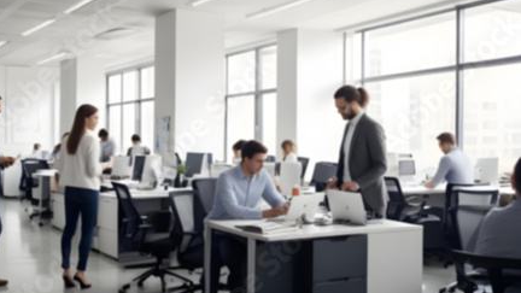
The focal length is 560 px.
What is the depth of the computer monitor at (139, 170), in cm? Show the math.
Edge pixels: (140, 155), (136, 180)
Actual size ≈ 33.2 cm
Apparent size = √((140 - 136)² + (180 - 155)²) = 25 px
Depth = focal length · actual size / apparent size = 560 · 33.2 / 25 = 743.7 cm
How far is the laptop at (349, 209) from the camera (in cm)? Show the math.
Edge pixels: (329, 207), (364, 207)
Actual size ≈ 25.2 cm
Apparent size = 364 - 329 = 35 px
Depth = focal length · actual size / apparent size = 560 · 25.2 / 35 = 403.2 cm
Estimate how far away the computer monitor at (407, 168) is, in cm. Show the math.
Edge pixels: (406, 158), (406, 177)
Actual size ≈ 26.9 cm
Apparent size = 177 - 158 = 19 px
Depth = focal length · actual size / apparent size = 560 · 26.9 / 19 = 792.8 cm
